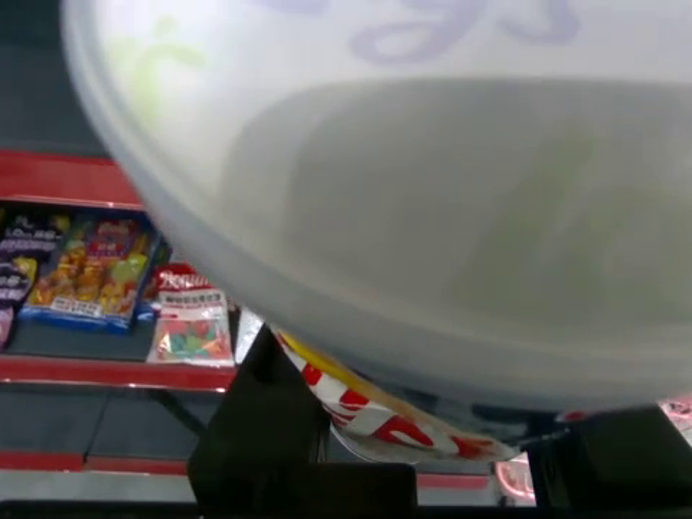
Find which of pixel (84, 251) and pixel (43, 142) lies farther from the camera.
pixel (84, 251)
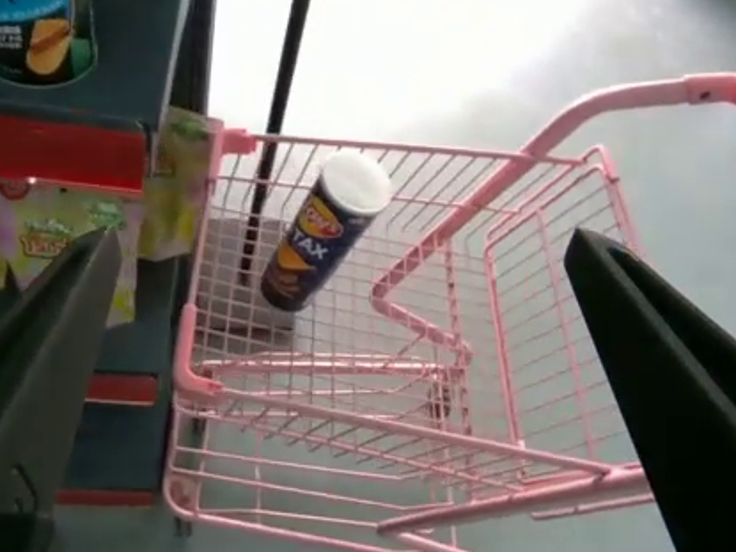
Find which of the cart can @ (323, 229) and pixel (192, 180) lies farther from the camera.
pixel (192, 180)
